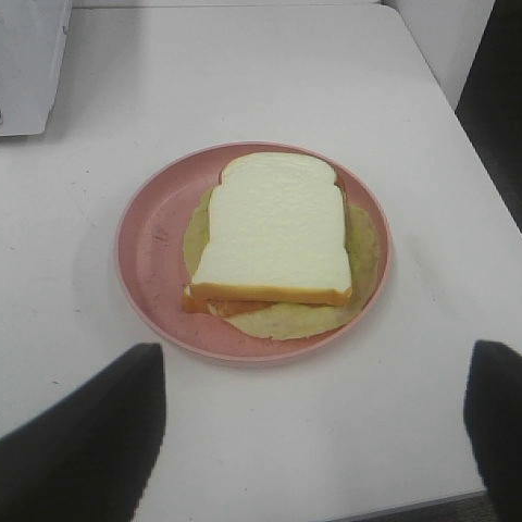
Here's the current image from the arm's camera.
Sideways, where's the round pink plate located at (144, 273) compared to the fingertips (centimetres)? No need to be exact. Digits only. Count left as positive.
+12
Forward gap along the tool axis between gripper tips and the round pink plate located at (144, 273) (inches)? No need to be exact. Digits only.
11
